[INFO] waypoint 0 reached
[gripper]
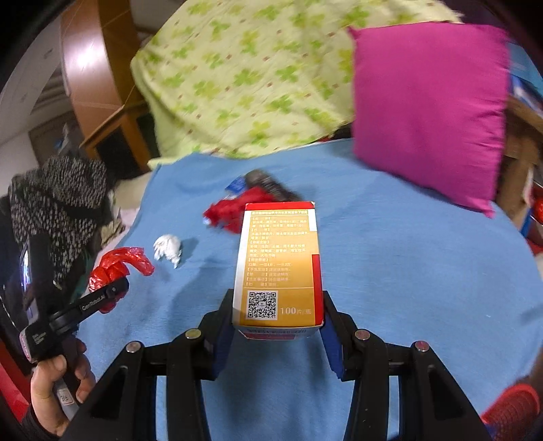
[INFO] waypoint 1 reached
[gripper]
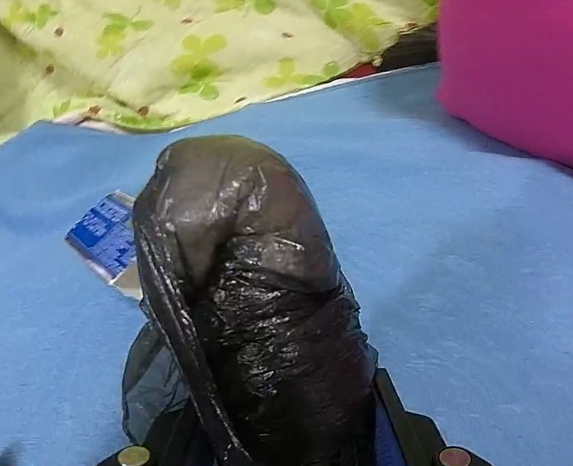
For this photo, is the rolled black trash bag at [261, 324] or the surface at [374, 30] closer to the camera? The rolled black trash bag at [261, 324], by the look of it.
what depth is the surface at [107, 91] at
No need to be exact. 674 millimetres from the camera.
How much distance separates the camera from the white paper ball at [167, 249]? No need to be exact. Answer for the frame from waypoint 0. Depth: 360 millimetres.
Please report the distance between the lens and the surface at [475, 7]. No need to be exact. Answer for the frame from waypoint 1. Roughly 255 millimetres.
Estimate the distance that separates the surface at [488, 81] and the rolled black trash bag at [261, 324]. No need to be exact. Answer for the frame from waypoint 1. The distance is about 284 millimetres.
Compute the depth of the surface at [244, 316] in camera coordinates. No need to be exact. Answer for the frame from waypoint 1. Around 91 millimetres.
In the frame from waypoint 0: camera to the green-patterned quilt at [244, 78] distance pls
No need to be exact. About 743 millimetres.
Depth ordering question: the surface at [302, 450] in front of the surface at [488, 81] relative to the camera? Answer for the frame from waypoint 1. yes
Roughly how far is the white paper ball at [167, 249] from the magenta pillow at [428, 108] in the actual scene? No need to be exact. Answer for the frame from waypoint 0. Somewhere around 528 millimetres.
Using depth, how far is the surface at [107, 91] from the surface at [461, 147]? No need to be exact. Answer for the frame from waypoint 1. I get 607 millimetres.
